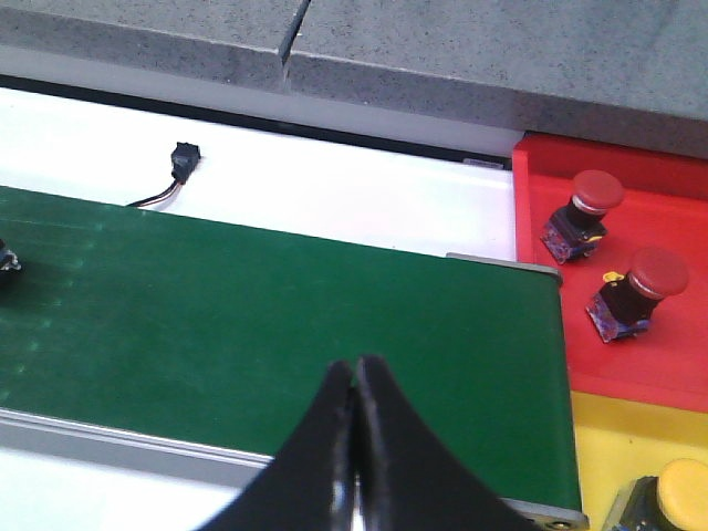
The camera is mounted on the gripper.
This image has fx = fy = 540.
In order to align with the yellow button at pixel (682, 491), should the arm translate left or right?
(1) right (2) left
1
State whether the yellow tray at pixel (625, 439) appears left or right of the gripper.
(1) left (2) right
2
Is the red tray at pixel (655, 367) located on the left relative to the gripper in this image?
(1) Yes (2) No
2
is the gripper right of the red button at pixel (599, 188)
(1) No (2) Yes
1
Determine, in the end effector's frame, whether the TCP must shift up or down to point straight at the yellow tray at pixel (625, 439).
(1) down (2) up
1
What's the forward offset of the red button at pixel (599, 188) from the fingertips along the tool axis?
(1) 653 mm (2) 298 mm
2
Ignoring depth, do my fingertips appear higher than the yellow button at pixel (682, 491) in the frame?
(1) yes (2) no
1
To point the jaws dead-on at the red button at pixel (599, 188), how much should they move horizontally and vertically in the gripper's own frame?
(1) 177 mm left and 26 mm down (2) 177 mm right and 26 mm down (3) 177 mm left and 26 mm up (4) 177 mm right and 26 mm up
2
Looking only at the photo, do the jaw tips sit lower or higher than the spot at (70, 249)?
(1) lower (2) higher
1
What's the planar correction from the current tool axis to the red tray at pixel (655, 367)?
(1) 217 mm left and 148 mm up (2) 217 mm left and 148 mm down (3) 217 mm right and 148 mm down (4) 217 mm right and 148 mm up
3
